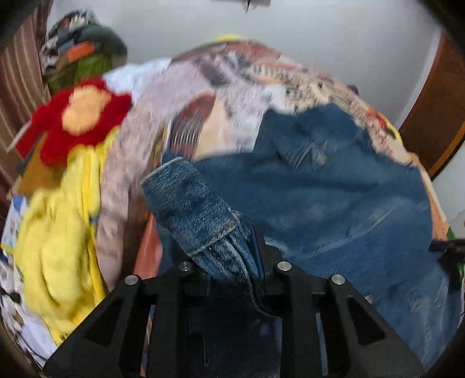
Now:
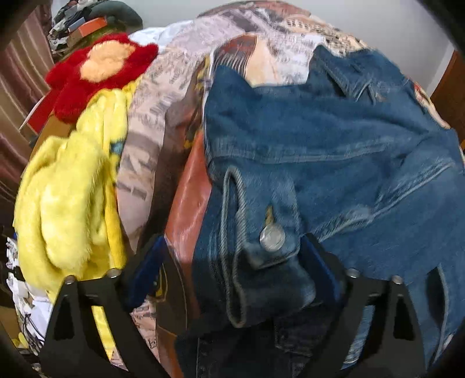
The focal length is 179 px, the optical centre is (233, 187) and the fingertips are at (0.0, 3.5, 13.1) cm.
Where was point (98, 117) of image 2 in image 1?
[78, 185]
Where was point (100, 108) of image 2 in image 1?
[79, 173]
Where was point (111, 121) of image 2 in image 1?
[88, 193]
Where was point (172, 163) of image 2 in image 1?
[136, 229]
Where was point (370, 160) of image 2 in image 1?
[294, 230]
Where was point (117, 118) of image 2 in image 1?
[93, 190]
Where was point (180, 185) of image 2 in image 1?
[141, 247]
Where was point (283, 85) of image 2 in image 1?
[231, 153]
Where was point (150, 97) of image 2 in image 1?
[117, 170]
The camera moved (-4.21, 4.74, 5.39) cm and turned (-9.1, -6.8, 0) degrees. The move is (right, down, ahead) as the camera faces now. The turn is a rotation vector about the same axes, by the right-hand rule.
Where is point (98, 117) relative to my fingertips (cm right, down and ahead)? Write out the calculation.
Same point in image 1: (78, 185)
Lens distortion: too large to triangulate
Depth: about 14.0 cm
Right of the camera: about -14.5 cm
Down from the camera: about -7.5 cm
Offset = (right, down, depth) - fingertips = (-14.5, -7.5, 14.0) - (0.0, 3.5, 13.1) = (-14.5, -11.0, 0.9) cm
If I closed now, would that point be between the fingertips? no
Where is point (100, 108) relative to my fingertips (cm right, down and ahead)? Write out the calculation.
Same point in image 1: (79, 173)
Lens distortion: too large to triangulate
Depth: about 15.6 cm
Right of the camera: about -16.2 cm
Down from the camera: about -9.6 cm
Offset = (right, down, depth) - fingertips = (-16.2, -9.6, 15.6) - (0.0, 3.5, 13.1) = (-16.2, -13.1, 2.5) cm
If I closed now, would that point be between the fingertips? no
